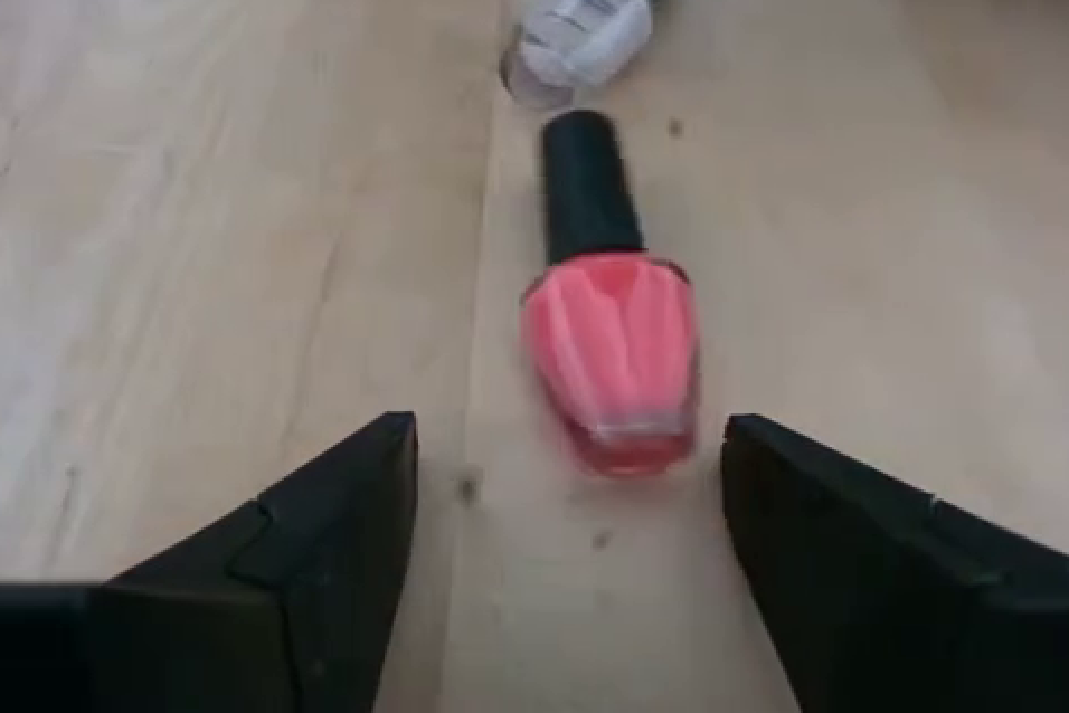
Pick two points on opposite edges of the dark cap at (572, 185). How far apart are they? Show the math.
True span ≈ 1.3 cm
Endpoints: (544, 190), (624, 178)
Span in the image = √((624 - 544)² + (190 - 178)²) = 81 px
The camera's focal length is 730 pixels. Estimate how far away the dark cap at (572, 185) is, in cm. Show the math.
Distance from the camera = focal length · true span / span in the image = 730 · 1.3 / 81 = 11.7 cm
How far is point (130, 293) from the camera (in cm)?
12.5
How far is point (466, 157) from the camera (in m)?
0.140
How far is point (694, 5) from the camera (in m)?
0.163
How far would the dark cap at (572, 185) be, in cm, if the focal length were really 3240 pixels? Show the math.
Distance from the camera = focal length · true span / span in the image = 3240 · 1.3 / 81 = 52.0 cm
